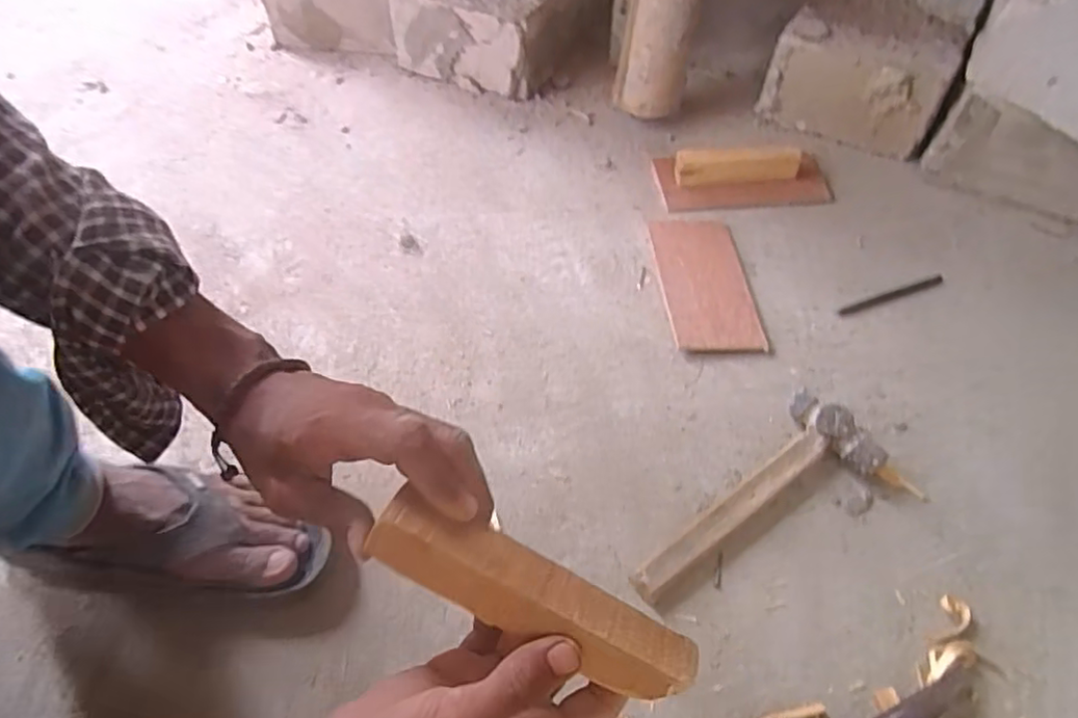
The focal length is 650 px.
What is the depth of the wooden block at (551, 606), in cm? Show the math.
Edges: (381, 513), (686, 688)
Physical size: about 16.1 cm
Size in the image = sqrt((686 - 381)^2 + (688 - 513)^2) = 352 px
Depth = focal length * physical size / size in the image = 650 * 16.1 / 352 = 29.7 cm
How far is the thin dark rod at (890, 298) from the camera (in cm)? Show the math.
Edges: (836, 315), (942, 278)
Physical size: about 12.1 cm
Size in the image = sqrt((942 - 836)^2 + (315 - 278)^2) = 112 px
Depth = focal length * physical size / size in the image = 650 * 12.1 / 112 = 70.2 cm
